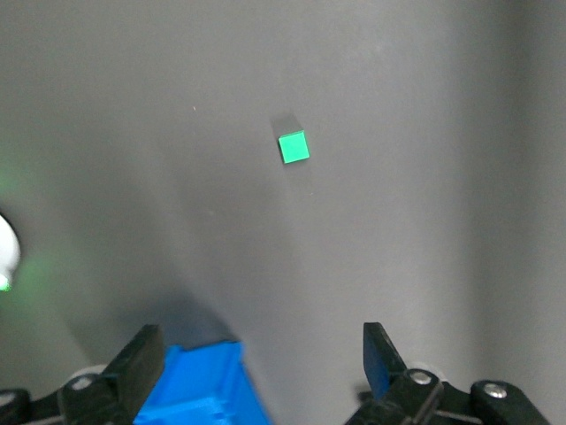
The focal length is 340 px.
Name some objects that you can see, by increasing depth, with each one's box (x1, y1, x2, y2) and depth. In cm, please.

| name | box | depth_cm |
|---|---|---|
| green cube | [279, 130, 310, 164] | 47.3 |
| blue plastic bin | [134, 343, 271, 425] | 50.9 |

